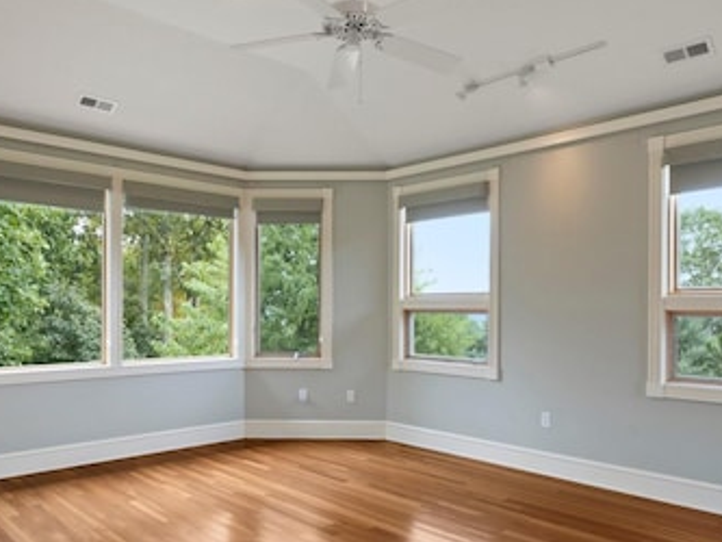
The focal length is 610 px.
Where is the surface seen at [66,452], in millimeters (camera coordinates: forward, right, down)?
(4752, -2353, 1454)

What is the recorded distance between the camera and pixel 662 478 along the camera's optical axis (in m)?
4.14

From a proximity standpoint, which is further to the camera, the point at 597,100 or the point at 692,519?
the point at 597,100

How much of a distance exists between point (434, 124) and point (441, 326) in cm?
182

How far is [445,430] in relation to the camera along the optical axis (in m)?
5.48

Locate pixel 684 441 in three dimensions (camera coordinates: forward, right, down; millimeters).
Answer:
(4074, 2167, 1154)

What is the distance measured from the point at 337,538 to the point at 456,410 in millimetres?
2308

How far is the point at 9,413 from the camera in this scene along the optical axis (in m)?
4.50

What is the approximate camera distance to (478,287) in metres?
5.45

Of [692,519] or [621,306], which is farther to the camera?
[621,306]

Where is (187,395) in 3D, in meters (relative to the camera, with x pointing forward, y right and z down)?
(5.53, -1.60, 1.16)

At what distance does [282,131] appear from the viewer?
18.3 ft

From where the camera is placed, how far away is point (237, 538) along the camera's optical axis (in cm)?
334

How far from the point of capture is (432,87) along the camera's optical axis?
4.83m

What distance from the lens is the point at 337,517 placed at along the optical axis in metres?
3.70

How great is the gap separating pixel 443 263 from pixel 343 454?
197 centimetres

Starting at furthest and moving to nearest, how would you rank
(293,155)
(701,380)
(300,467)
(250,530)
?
1. (293,155)
2. (300,467)
3. (701,380)
4. (250,530)

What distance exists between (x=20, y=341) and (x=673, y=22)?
16.3 ft

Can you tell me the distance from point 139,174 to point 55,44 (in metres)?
1.41

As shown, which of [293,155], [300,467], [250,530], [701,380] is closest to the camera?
[250,530]

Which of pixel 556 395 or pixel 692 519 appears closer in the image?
pixel 692 519

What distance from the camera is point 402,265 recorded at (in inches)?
234

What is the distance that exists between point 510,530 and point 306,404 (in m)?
2.80
